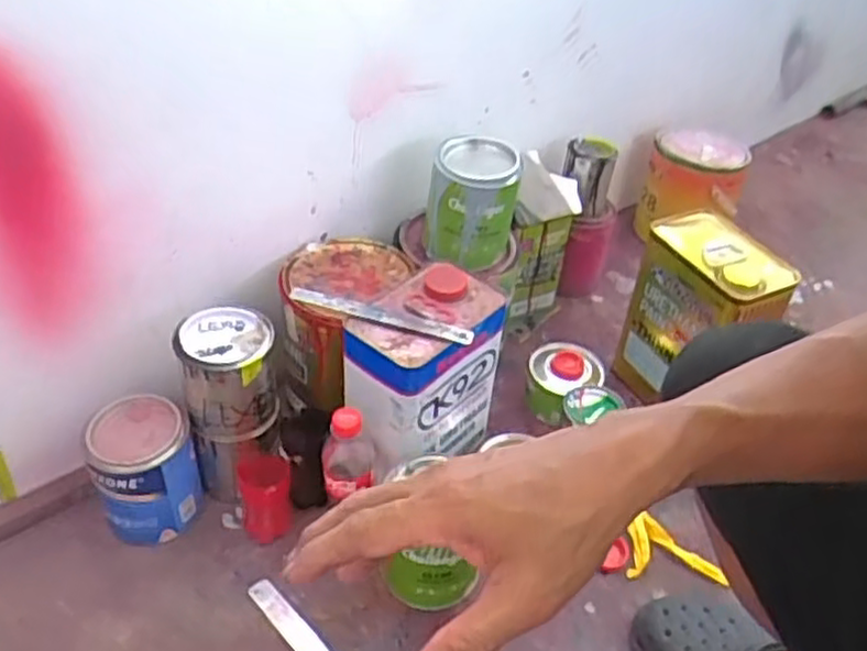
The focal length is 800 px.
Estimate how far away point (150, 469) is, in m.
0.810
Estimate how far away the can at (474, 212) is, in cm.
96.8
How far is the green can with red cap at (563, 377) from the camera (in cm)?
104.6
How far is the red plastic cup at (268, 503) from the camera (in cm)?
86.5
